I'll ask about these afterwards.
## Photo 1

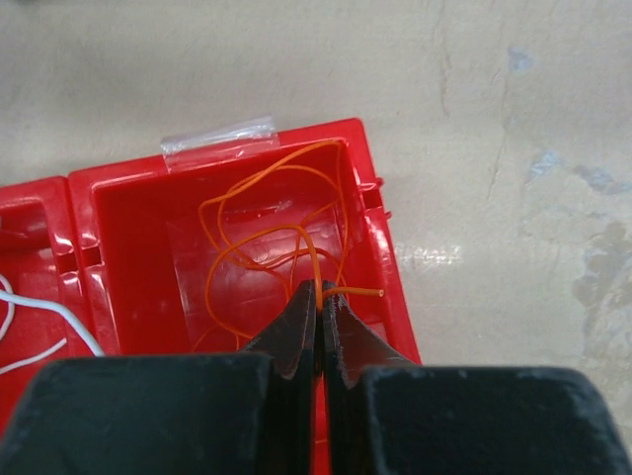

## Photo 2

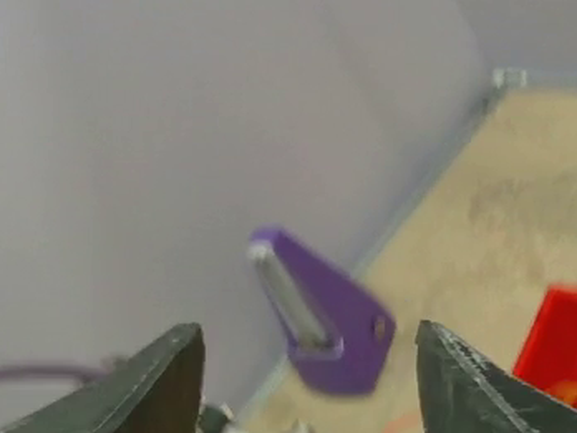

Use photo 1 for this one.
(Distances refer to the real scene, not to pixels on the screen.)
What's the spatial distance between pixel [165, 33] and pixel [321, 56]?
Approx. 97 mm
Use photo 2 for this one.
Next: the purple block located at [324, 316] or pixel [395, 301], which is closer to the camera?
The purple block located at [324, 316]
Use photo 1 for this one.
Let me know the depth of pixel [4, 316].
Approx. 214 mm
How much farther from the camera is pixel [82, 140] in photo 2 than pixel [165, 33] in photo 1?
440 mm
